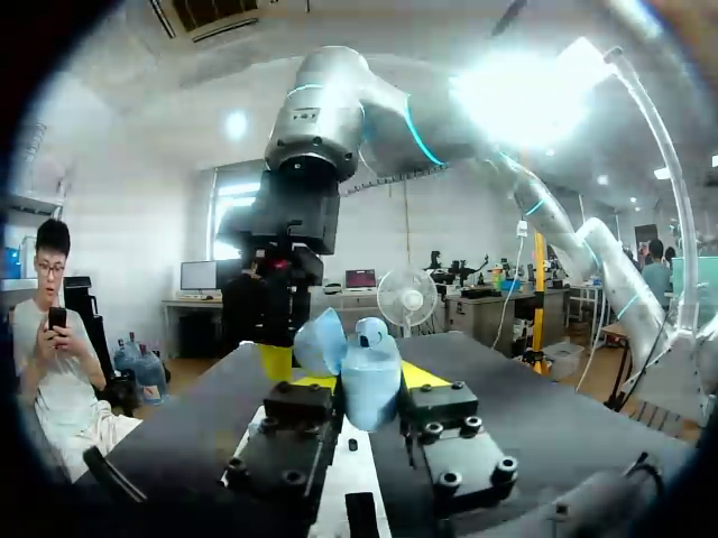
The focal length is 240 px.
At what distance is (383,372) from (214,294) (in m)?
2.806

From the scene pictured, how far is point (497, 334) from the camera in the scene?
55.18 inches

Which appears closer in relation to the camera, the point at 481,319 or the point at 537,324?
the point at 537,324

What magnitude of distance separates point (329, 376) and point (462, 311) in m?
1.613

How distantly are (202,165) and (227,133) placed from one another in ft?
2.767

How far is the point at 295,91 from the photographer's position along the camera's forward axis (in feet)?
0.583

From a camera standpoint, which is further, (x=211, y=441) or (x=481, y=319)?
(x=481, y=319)

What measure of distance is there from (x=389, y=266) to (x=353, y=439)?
8.596 ft

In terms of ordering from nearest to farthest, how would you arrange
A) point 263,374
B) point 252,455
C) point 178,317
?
point 252,455
point 263,374
point 178,317

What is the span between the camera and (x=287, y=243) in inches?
7.04

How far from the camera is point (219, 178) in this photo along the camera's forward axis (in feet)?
8.657

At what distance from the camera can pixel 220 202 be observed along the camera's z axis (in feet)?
8.772

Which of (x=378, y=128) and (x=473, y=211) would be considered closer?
(x=378, y=128)

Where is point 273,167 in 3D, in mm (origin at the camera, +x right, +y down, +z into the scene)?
(-91, -101, 194)

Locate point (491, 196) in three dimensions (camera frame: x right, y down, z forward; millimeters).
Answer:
(1736, -1102, 2903)

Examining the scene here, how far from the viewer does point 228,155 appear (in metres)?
2.341

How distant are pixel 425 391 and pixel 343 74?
28.1 cm

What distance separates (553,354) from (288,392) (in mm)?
1878

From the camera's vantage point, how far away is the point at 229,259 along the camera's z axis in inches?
92.10

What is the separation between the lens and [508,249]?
2.909m

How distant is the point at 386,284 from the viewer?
4.089ft

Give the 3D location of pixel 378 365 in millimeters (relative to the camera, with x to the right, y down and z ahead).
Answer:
(4, 39, 95)

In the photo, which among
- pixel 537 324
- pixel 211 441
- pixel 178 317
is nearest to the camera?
pixel 211 441
